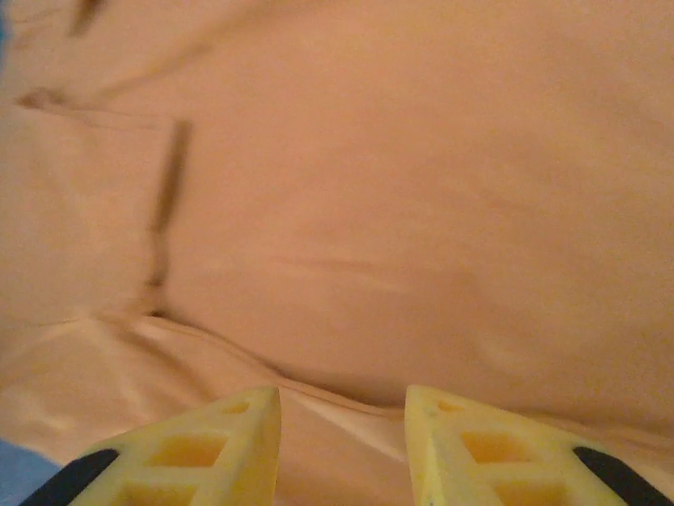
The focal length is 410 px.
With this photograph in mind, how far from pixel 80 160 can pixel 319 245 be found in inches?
8.38

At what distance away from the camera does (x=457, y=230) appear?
0.512 ft

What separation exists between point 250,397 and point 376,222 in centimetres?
10.2

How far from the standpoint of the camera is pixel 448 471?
0.063m

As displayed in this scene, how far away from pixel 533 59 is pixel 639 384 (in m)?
0.115

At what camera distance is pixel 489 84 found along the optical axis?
15.6 cm

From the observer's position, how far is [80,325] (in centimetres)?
27.0

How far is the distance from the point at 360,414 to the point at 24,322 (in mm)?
281

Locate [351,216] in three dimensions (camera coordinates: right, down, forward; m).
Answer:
(0.004, -0.014, 0.178)

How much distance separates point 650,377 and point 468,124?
0.341 ft

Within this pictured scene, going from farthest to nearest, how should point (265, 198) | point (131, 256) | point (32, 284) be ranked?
point (32, 284) > point (131, 256) > point (265, 198)

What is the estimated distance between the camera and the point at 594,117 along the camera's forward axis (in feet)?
0.453

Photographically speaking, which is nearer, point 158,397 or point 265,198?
point 265,198

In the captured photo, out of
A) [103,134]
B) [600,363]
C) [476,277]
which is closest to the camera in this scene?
[600,363]

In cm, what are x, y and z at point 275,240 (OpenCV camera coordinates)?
(-3.2, -0.4, 19.7)

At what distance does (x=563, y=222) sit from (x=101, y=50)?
31.9 cm

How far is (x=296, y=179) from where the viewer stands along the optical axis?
0.195m

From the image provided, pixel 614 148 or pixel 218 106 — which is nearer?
pixel 614 148

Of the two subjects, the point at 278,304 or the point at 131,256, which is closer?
the point at 278,304

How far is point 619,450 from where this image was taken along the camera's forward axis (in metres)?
0.124

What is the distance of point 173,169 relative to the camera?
23.9 centimetres

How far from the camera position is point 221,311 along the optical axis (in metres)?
0.210

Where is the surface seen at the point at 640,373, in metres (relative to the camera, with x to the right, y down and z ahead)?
(0.092, 0.038, 0.125)
